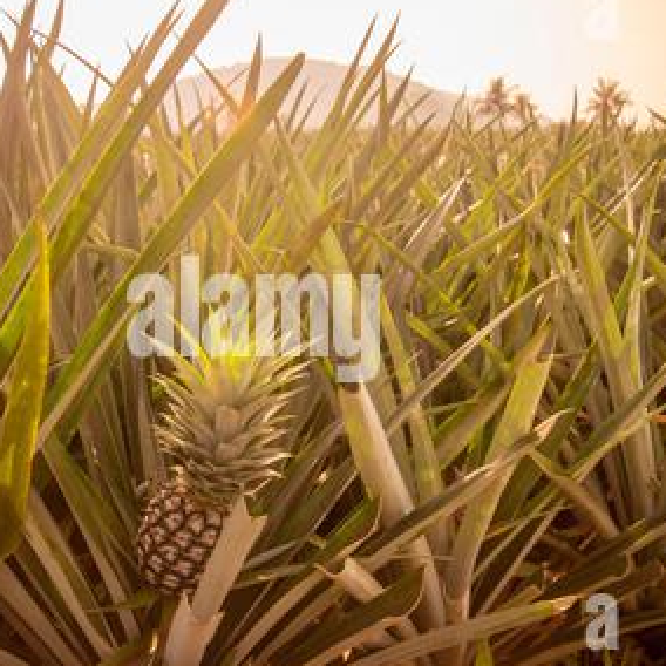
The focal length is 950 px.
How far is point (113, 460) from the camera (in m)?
1.02
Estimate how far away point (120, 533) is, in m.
1.01
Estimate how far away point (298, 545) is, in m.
1.01
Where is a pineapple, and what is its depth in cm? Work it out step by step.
Pixel: (209, 458)
Endpoints: (158, 589), (252, 357)
Apparent size = √((252 − 158)² + (589 − 357)²) = 250 px
Real size ≈ 26.0 cm
Depth = focal length × real size / apparent size = 950 × 26.0 / 250 = 98.8 cm
